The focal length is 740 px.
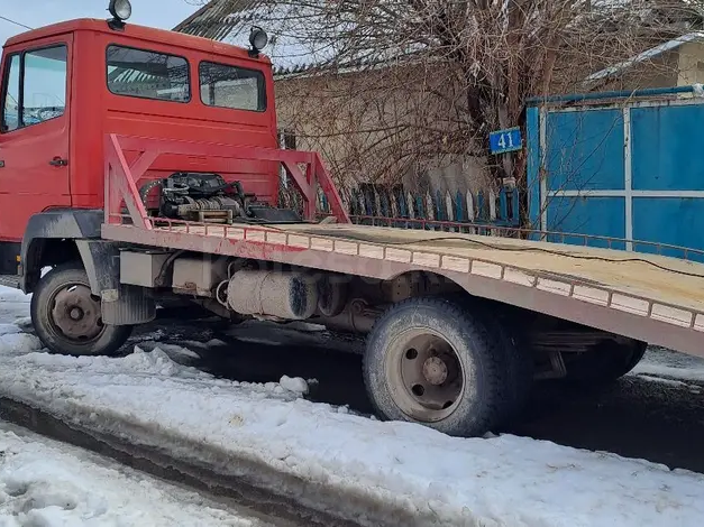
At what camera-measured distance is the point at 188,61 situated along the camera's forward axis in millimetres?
6950

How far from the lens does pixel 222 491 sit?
3805mm

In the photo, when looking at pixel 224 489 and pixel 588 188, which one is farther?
pixel 588 188

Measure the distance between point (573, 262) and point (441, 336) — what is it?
3.65 feet

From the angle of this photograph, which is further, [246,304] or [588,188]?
[588,188]

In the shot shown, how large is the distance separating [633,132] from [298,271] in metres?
4.95

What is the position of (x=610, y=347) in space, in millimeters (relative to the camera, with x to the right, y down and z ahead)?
(1821, 590, 5265)

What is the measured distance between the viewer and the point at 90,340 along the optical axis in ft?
21.2

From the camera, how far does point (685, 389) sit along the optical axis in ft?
18.4

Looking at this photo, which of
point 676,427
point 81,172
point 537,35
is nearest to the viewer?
point 676,427

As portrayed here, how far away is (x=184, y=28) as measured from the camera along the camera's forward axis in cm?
1596

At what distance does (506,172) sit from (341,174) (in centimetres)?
250

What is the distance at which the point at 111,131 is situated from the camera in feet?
20.7

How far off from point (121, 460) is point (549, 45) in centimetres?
685

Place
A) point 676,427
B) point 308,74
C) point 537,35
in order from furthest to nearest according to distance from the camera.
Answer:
point 308,74
point 537,35
point 676,427

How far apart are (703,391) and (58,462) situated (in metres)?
4.48

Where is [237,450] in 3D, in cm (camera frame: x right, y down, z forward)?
(-66, 107, 424)

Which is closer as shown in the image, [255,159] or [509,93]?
[255,159]

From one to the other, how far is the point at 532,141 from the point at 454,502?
6279 millimetres

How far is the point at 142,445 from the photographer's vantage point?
14.5 ft

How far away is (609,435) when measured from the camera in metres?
4.59

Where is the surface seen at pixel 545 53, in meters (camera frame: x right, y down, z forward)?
(2.27, -2.48, 8.78)

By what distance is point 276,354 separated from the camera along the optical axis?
6765 millimetres
